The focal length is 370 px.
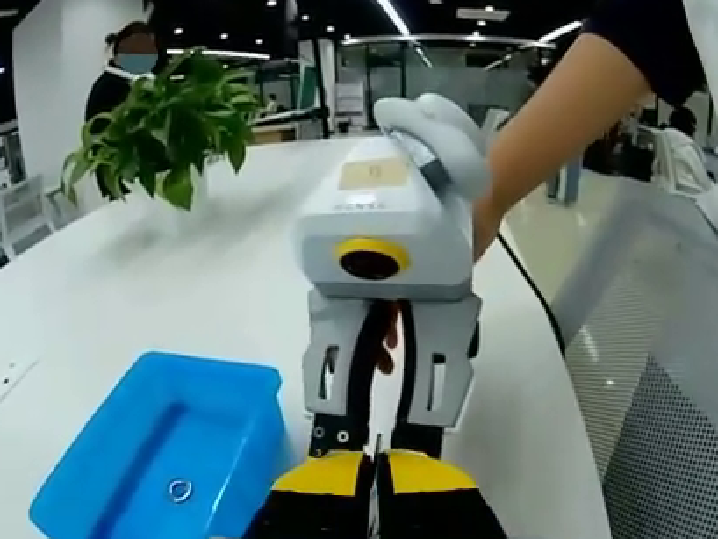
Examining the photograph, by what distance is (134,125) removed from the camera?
49.8cm

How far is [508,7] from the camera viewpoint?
4.101m

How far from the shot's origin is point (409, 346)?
17.1cm

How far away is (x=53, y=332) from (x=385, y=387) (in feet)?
1.446

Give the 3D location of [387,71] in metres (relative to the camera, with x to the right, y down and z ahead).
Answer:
(0.405, -3.036, 5.083)

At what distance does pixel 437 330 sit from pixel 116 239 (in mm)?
763

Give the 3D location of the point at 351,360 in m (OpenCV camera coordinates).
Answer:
(-0.003, 0.043, 0.172)

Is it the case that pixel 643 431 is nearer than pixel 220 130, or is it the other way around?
pixel 643 431

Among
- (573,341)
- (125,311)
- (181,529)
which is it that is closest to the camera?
(181,529)

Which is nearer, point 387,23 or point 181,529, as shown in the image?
point 181,529

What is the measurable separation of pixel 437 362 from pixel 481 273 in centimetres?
29.8

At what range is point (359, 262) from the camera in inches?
5.49

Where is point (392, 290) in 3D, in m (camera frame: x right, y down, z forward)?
(0.015, 0.009, 0.163)

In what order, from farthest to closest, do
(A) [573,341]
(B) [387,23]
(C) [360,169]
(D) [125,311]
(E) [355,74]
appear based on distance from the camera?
(E) [355,74] > (B) [387,23] > (D) [125,311] > (A) [573,341] > (C) [360,169]

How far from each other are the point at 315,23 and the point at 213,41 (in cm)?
146.7

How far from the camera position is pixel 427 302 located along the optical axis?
0.172 meters

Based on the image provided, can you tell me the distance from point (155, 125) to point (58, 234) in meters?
0.656

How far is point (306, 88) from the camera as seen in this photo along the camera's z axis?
1.882m

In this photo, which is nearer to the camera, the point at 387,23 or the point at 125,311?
the point at 125,311

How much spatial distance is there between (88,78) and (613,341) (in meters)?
3.625

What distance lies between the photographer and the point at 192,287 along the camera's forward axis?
0.451 meters

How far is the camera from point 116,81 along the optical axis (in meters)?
1.064

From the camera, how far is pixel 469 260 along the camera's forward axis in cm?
14.9
